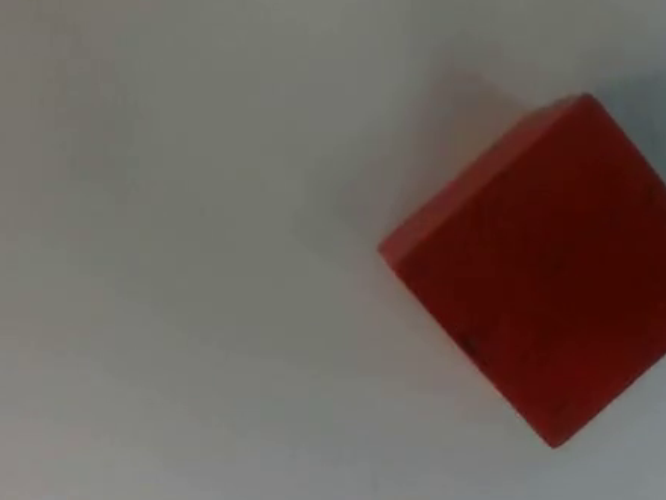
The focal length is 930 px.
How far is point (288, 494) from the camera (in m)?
0.230
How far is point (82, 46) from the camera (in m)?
0.215
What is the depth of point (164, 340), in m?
0.223
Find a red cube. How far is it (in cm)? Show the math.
Location: (559, 287)
Endpoints: (464, 349), (660, 178)
Apparent size = sqrt((660 - 464)^2 + (349 - 178)^2) = 260 px
Real size ≈ 5.1 cm
Depth = focal length * real size / apparent size = 930 * 5.1 / 260 = 18.2 cm
